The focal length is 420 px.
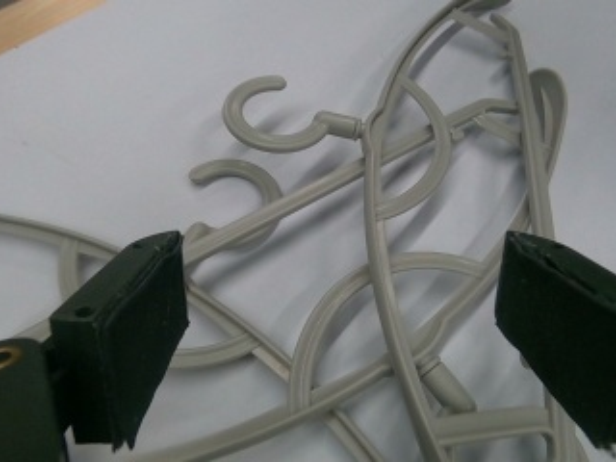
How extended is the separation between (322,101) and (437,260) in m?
0.144

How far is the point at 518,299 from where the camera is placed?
90 mm

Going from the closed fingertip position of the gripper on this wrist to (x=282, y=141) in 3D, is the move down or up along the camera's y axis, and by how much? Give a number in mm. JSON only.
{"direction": "up", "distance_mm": 58}

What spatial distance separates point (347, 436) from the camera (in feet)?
0.582

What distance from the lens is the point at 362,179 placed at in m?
0.261

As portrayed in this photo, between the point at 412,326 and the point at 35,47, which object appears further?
the point at 35,47

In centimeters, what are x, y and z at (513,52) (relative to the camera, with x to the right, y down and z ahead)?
(15.3, -13.3, 31.4)

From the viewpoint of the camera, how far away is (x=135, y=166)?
259 millimetres

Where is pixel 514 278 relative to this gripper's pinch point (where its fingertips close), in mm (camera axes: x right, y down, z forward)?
(37, 4, -22)

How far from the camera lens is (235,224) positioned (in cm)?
22.5

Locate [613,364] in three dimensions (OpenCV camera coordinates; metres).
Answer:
(0.049, 0.022, 0.068)

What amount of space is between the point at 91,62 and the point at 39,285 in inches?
7.26

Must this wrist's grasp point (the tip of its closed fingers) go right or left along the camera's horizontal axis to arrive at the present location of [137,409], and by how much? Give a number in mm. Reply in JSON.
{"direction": "left", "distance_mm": 38}

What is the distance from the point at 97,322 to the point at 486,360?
0.193 metres

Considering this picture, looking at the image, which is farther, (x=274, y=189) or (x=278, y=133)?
(x=278, y=133)

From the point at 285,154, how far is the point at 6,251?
170 millimetres

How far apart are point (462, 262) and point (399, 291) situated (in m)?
0.037

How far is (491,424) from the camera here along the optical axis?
180mm

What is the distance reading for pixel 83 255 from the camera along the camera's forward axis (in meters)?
0.220

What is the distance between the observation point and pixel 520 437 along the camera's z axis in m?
0.188

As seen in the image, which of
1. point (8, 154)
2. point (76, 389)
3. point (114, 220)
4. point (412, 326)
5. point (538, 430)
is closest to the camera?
point (76, 389)

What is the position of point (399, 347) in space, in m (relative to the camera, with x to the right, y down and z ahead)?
(0.041, 0.052, 0.189)

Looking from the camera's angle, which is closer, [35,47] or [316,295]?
[316,295]

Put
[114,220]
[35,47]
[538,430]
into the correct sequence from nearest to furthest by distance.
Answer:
[538,430] < [114,220] < [35,47]

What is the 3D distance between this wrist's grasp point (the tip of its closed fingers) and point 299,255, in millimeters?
120

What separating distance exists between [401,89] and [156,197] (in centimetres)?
18.8

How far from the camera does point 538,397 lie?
0.198 m
